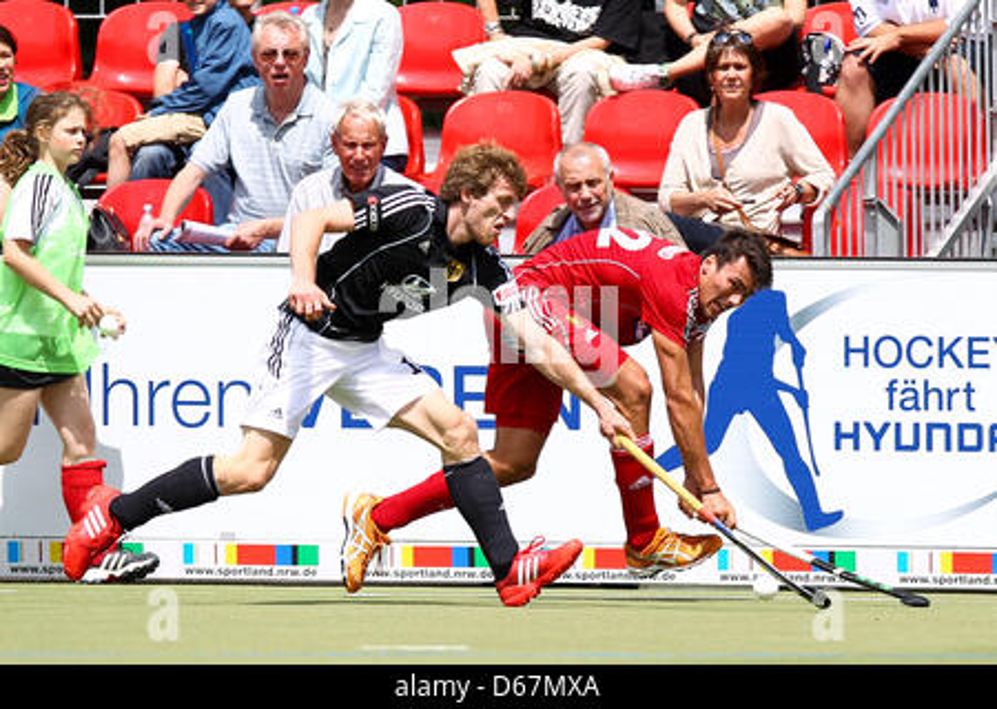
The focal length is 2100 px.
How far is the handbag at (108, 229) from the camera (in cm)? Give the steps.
Opposite edges: (100, 205), (100, 253)
True span ≈ 21.8 cm
Span in the image = 253 - 205 = 48 px
Distance from the camera = focal length * true span / span in the image = 2100 * 21.8 / 48 = 953.8 cm
